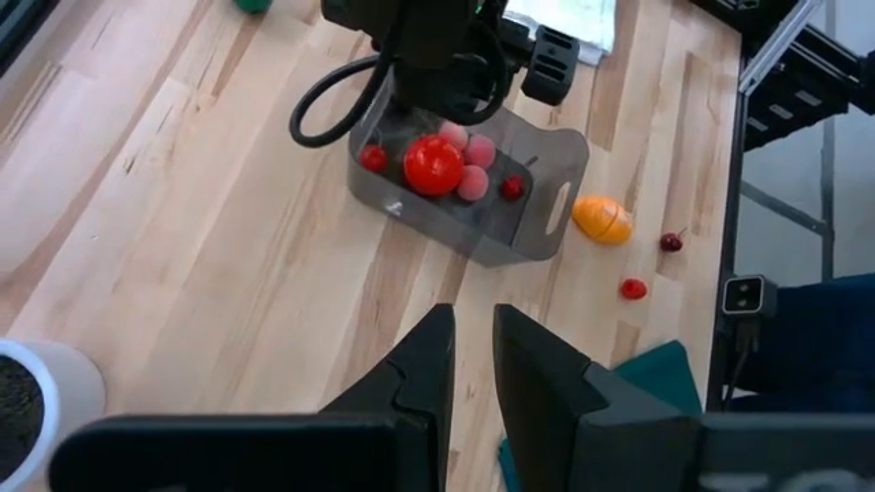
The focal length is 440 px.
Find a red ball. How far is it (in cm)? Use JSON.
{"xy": [432, 157], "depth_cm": 39.8}
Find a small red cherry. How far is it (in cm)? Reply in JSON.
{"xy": [512, 190], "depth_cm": 45.2}
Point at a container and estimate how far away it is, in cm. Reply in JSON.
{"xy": [521, 227], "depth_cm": 45.9}
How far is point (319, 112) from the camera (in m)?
0.419
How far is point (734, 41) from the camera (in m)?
0.655
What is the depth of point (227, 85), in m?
0.396
